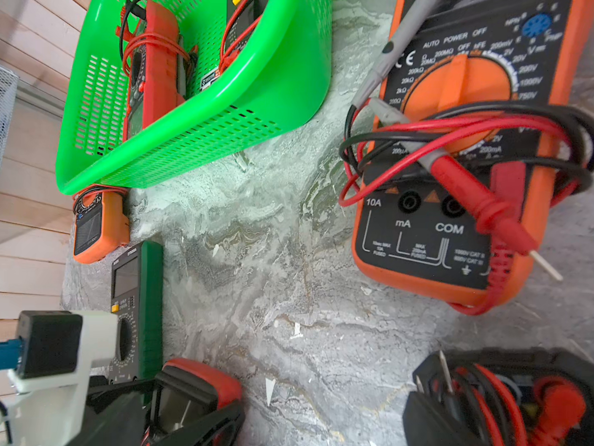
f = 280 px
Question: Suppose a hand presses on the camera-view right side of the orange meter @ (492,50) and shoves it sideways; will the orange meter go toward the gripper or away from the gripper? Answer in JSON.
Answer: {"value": "toward the gripper"}

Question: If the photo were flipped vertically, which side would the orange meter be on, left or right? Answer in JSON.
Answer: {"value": "right"}

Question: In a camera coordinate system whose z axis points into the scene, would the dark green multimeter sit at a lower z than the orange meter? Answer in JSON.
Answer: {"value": "no"}

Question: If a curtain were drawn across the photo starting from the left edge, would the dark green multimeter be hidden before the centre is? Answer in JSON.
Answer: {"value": "yes"}

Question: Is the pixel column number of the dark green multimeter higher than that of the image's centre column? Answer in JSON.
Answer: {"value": "no"}

